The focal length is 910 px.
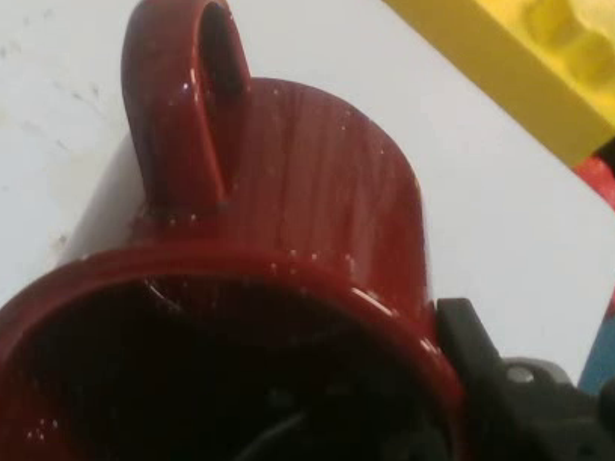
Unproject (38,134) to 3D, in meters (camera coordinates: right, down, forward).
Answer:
(-0.122, -0.044, 0.408)

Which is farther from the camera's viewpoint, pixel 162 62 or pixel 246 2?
pixel 246 2

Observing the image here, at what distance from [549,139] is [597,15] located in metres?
0.129

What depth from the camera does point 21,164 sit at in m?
0.395

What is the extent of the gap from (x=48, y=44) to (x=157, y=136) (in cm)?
32.9

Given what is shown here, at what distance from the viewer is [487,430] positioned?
5.56 inches

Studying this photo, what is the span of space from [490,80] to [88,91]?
58.4 cm

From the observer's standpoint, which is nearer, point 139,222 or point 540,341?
point 139,222

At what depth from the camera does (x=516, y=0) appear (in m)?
0.940

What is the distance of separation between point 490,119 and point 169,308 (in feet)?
1.437

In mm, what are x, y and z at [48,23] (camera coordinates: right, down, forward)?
(-129, -103, 447)

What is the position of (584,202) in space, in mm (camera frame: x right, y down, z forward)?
(182, -19, 614)

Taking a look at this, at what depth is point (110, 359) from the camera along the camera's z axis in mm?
195

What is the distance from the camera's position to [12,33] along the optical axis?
431 mm

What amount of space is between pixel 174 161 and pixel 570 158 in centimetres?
86.0

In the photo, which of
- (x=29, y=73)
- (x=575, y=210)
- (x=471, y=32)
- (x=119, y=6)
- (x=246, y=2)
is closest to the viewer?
(x=29, y=73)

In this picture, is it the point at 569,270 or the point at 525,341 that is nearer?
the point at 525,341

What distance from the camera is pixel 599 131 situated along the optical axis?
918mm

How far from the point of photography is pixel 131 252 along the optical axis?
0.445 ft

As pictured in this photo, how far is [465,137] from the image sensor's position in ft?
1.912

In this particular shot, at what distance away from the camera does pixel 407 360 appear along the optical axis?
5.61 inches

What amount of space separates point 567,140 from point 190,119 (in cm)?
85.1

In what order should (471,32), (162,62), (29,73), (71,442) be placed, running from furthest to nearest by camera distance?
1. (471,32)
2. (29,73)
3. (71,442)
4. (162,62)
